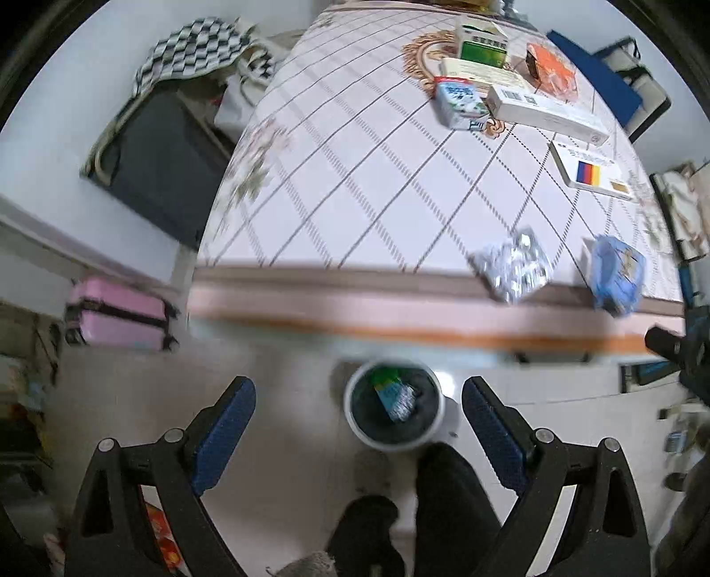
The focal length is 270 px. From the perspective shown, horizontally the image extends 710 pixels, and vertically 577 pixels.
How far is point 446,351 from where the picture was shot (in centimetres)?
25.0

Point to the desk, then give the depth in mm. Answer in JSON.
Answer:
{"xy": [355, 177], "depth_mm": 307}

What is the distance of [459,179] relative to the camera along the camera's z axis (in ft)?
0.98

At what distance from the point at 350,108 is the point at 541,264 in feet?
1.12

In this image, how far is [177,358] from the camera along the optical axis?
1003mm

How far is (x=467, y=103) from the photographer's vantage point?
0.918 ft

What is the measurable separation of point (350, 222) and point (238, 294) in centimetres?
14.5

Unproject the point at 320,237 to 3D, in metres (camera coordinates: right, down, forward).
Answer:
(-0.038, -0.073, 0.291)

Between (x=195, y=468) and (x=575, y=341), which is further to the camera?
(x=575, y=341)

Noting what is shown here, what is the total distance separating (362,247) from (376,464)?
2.655 feet

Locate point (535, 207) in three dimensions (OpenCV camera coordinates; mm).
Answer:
(228, -124, 281)

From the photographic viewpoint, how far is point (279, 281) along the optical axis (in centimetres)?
28.2

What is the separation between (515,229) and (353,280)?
0.20 meters

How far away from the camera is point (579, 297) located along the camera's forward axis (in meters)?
0.25

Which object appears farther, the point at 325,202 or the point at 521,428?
the point at 325,202

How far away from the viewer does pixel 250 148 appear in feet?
1.11

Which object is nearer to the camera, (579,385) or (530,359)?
(530,359)

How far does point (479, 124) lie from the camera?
11.74 inches
